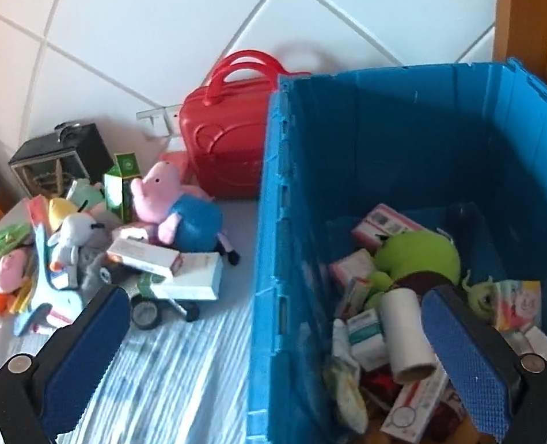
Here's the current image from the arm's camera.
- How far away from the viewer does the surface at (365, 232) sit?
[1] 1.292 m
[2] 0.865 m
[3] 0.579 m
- [3] 0.579 m
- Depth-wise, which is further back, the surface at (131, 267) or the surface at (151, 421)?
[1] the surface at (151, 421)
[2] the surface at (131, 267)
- [2] the surface at (131, 267)
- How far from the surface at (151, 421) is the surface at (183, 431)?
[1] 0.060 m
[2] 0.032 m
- [1] 0.060 m
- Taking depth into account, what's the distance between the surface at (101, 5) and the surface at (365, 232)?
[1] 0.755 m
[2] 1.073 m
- [1] 0.755 m
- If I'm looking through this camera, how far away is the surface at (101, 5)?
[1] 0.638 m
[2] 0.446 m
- [1] 0.638 m
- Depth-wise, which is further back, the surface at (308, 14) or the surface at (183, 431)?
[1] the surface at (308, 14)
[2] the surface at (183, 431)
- [1] the surface at (308, 14)
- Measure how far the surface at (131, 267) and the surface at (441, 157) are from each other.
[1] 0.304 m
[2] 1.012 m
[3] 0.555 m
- [3] 0.555 m
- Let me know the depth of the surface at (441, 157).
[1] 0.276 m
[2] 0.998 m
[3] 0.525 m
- [3] 0.525 m
